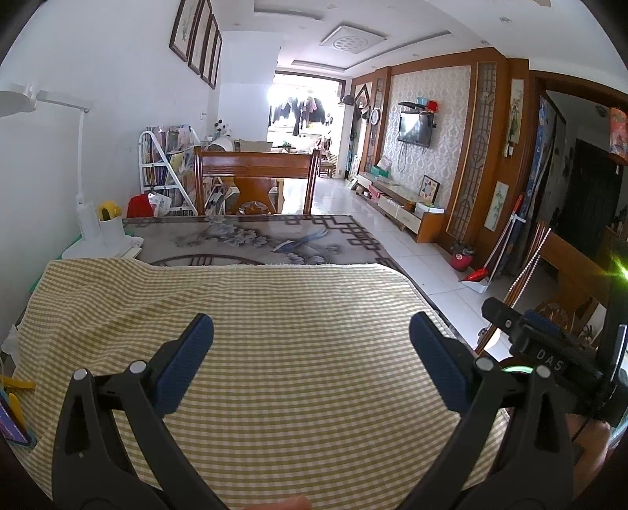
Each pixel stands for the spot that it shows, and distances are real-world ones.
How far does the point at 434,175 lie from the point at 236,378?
3.182 meters

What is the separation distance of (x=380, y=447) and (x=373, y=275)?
35.7 centimetres

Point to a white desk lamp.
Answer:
(84, 212)

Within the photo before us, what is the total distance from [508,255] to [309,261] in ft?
7.923

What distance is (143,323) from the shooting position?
297mm

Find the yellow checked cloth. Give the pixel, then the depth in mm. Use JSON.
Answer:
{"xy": [275, 314], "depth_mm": 376}

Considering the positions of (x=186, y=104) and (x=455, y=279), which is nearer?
(x=186, y=104)

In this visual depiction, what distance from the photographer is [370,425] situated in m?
0.219

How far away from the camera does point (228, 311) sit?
365 millimetres

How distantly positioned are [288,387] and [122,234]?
1.588 ft

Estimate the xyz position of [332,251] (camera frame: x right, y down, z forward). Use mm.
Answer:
(49, 14, 593)

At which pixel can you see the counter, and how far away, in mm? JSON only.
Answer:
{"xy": [251, 239], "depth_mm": 602}

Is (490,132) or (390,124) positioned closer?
(490,132)

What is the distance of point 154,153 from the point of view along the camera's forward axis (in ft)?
2.936

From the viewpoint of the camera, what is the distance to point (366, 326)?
0.372m

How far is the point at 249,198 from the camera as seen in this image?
2.555 ft

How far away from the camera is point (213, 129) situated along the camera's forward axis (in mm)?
3076

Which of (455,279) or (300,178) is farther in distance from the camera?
(455,279)

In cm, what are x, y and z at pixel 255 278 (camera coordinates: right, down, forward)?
(-11.0, 6.3, 45.4)

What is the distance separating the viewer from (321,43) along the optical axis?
2735 mm
